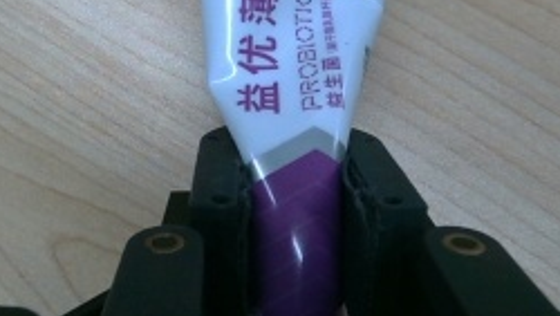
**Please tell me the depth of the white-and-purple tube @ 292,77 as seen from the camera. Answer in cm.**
~8.4 cm.

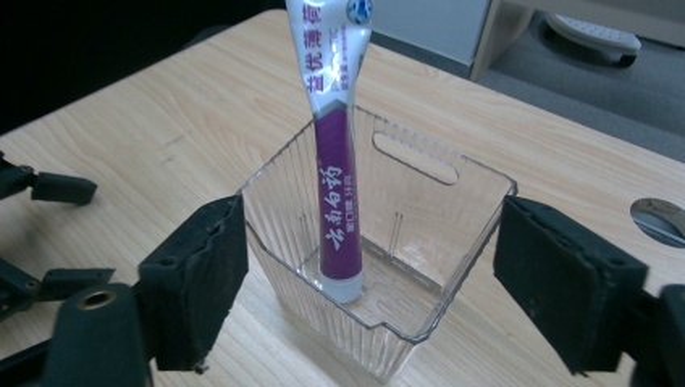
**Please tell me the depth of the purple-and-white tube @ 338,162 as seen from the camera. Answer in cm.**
~18.0 cm.

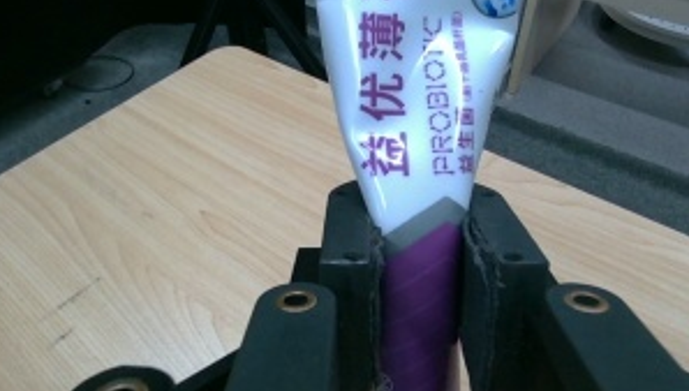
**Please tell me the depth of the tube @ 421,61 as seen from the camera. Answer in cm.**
~8.1 cm.

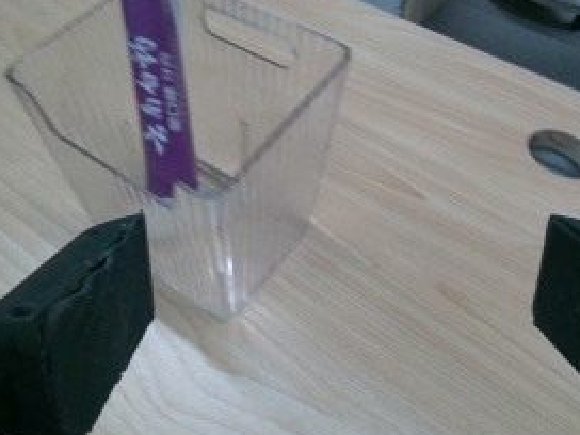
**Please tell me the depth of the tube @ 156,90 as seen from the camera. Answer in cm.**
~20.8 cm.

